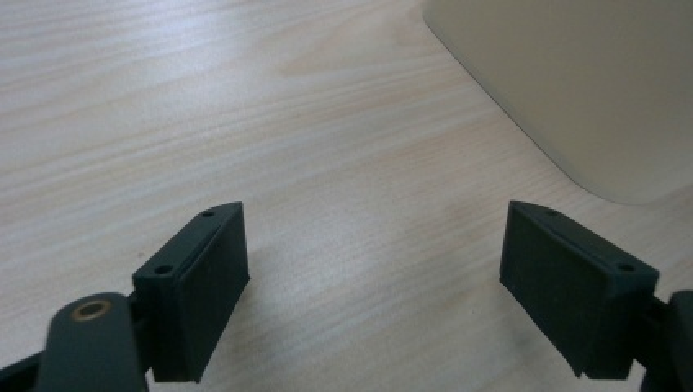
Can you measure pixel (515, 327) to pixel (208, 26)? (in centimeters) Number only.
17.3
Can you measure pixel (585, 193) to pixel (656, 64)? (in centimeters) Number only.
5.4
Can you measure pixel (195, 38) to pixel (59, 268)? (in centimeters) Number only.
10.7
Of the two, pixel (585, 193) and pixel (15, 227), which one is farther back?
pixel (585, 193)
What depth does the camera see pixel (208, 26) at? (in centimeters) Number only.
16.1
Pixel (59, 268) — depth? (in centimeters) Number only.
10.5
what depth is pixel (656, 64) at
(in centimeters) Number only.
9.7
Pixel (195, 38) — depth? (in centimeters) Number only.
15.6
